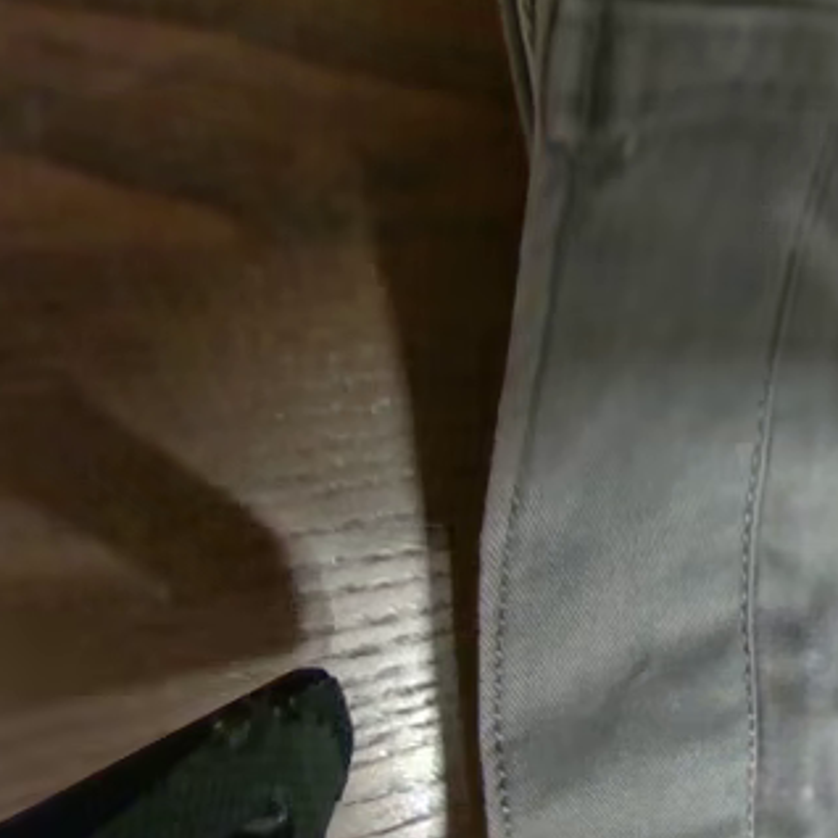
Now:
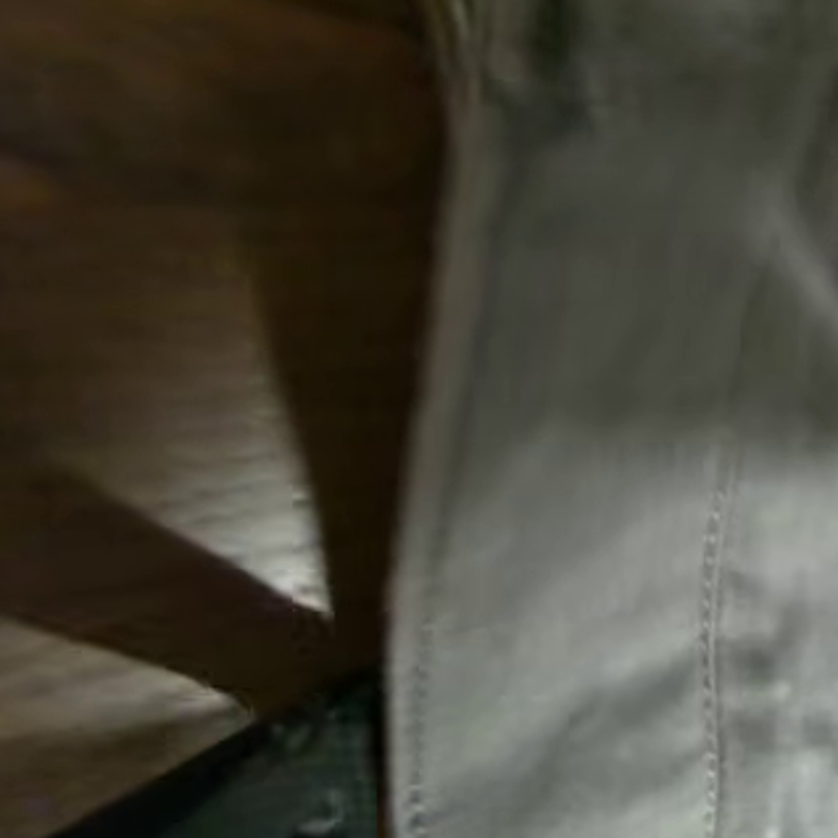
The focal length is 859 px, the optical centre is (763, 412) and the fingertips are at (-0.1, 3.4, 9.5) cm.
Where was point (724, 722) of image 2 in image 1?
[763, 685]
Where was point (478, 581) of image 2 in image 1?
[550, 535]
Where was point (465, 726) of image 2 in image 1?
[539, 664]
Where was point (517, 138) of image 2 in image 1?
[573, 177]
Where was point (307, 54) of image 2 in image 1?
[427, 126]
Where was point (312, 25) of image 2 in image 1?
[430, 103]
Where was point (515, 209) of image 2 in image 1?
[572, 234]
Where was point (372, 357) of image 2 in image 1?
[475, 364]
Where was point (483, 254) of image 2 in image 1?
[548, 267]
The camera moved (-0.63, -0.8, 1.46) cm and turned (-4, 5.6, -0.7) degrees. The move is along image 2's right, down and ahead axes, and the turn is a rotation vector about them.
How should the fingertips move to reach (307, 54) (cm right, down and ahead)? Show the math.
Match in image 1: (427, 126)
Lens distortion: small, but the parallax is too slight for a reliable depth
Estimated depth: about 7.7 cm
Right of the camera = (x - centre x) * depth / focal length = (307 - 763) * 7.7 / 859 = -4.1 cm
Down from the camera = (y - centre y) * depth / focal length = (54 - 412) * 7.7 / 859 = -3.2 cm
From the fingertips = (right, down, depth) - fingertips = (-4.1, -3.2, 7.7) - (-0.1, 3.4, 9.5) = (-4.0, -6.6, -1.8) cm
Between the fingers? no
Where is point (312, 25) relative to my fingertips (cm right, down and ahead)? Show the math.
Match in image 1: (430, 103)
Lens distortion: small, but the parallax is too slight for a reliable depth
Estimated depth: about 7.6 cm
Right of the camera = (x - centre x) * depth / focal length = (312 - 763) * 7.6 / 859 = -4.0 cm
Down from the camera = (y - centre y) * depth / focal length = (25 - 412) * 7.6 / 859 = -3.4 cm
From the fingertips = (right, down, depth) - fingertips = (-4.0, -3.4, 7.6) - (-0.1, 3.4, 9.5) = (-3.9, -6.8, -1.9) cm
Between the fingers? no
